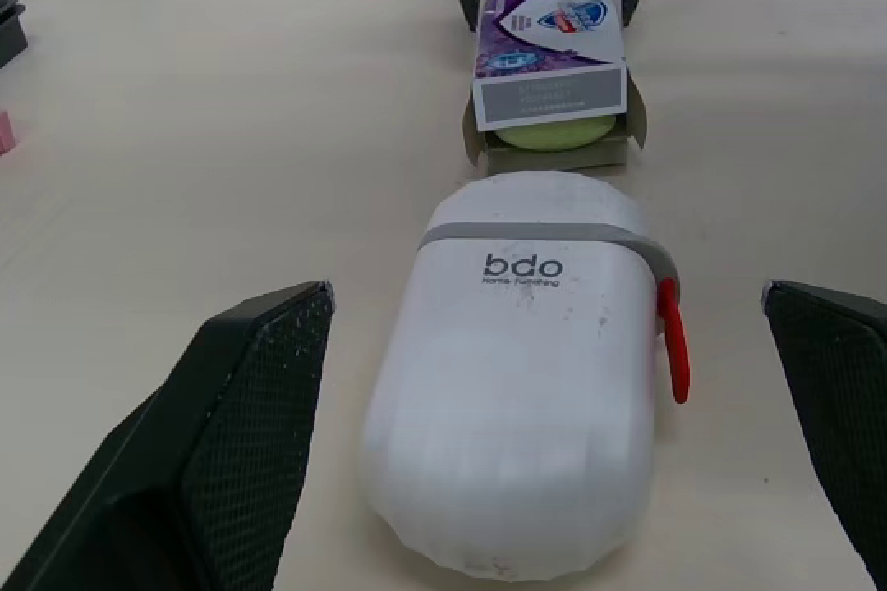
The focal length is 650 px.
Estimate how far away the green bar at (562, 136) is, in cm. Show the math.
Physical span ≈ 3.9 cm
Edge pixels: (506, 143), (612, 130)
Span in pixels = √((612 − 506)² + (143 − 130)²) = 107 px
Depth = focal length × physical span / span in pixels = 650 × 3.9 / 107 = 23.7 cm
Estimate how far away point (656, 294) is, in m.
0.16
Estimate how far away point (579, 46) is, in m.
0.24
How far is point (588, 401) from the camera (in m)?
0.13
